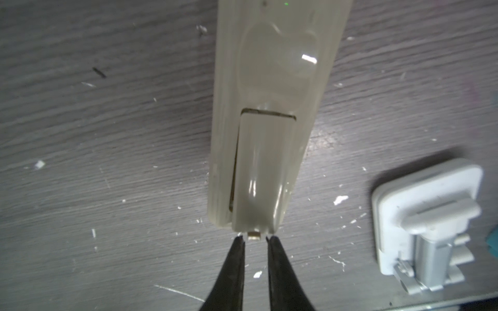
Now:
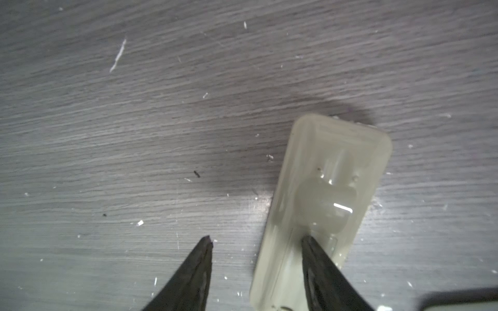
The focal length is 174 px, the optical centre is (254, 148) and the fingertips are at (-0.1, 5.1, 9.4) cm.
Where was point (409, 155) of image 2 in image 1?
[372, 8]
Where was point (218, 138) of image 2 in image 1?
[115, 4]
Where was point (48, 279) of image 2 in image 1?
out of view
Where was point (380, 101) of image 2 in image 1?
out of view
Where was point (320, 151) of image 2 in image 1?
out of view
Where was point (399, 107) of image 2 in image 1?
out of view
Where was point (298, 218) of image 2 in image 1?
[247, 92]
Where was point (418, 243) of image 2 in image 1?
[374, 123]
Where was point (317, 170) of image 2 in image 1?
[263, 6]
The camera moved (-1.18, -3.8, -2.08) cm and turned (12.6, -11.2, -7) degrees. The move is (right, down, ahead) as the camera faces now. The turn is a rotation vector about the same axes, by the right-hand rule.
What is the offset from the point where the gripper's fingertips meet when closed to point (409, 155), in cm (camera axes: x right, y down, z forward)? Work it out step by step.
In image 1: (372, 8)
Lens distortion: small
With the camera's turn undone = (372, 8) rotated by (-12.6, 11.2, 7) degrees = (423, 62)
Disparity in y = 62 − 155 = -93 px
Pixels from centre = 62 − 148 = -86 px
Depth = (focal length × move down − pixels from centre × move ahead) / disparity = (174 × (-3.8) − (-86) × (-2.08)) / (-93) = (-661.2 − 178.88) / (-93) = -840.08 / (-93) = 9.0 cm
Right of the camera = (x − centre x) × depth / focal length = (409 − 254) × 9.0 / 174 = 8.0 cm
Down from the camera = (y − centre y) × depth / focal length = (155 − 148) × 9.0 / 174 = 0.4 cm
Offset = (right, down, depth) − fingertips = (8.0, 0.4, 9.0) − (-0.1, 5.1, 9.4) = (8.1, -4.7, -0.4) cm
Between the fingers? no
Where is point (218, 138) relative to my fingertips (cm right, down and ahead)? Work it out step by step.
In image 1: (115, 4)
Lens distortion: small
With the camera's turn undone = (115, 4) rotated by (-12.6, 11.2, 7) degrees = (189, 60)
Disparity in y = 60 − 138 = -78 px
Pixels from centre = 60 − 148 = -88 px
Depth = (focal length × move down − pixels from centre × move ahead) / disparity = (174 × (-3.8) − (-88) × (-2.08)) / (-78) = (-661.2 − 183.04) / (-78) = -844.24 / (-78) = 10.8 cm
Right of the camera = (x − centre x) × depth / focal length = (218 − 254) × 10.8 / 174 = -2.2 cm
Down from the camera = (y − centre y) × depth / focal length = (138 − 148) × 10.8 / 174 = -0.6 cm
Offset = (right, down, depth) − fingertips = (-2.2, -0.6, 10.8) − (-0.1, 5.1, 9.4) = (-2.1, -5.7, 1.4) cm
Between the fingers? no
